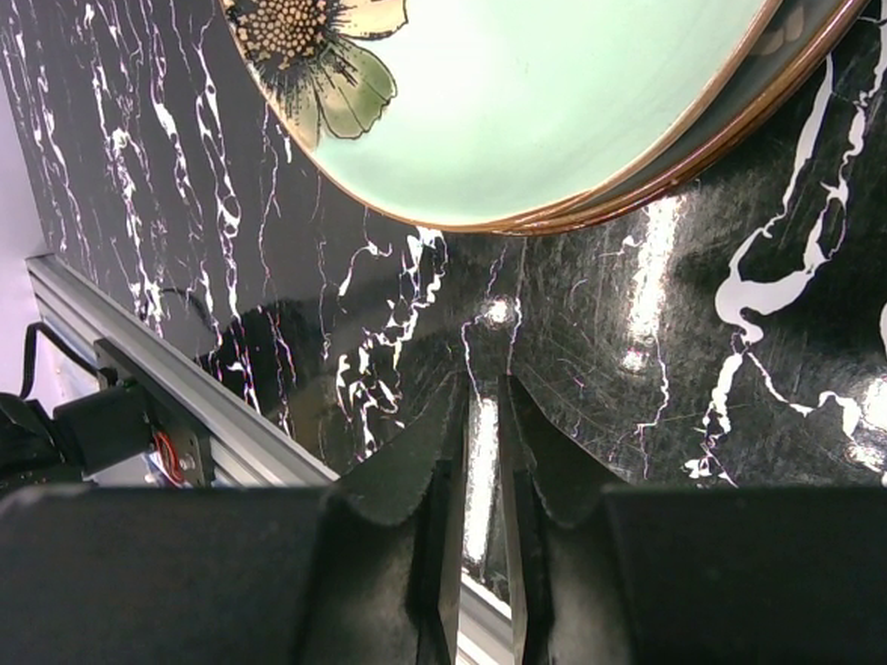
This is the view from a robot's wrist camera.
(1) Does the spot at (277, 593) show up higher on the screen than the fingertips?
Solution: No.
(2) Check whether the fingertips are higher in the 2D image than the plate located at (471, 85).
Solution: No.
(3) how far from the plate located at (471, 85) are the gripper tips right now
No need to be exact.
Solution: 3 inches from the fingertips.
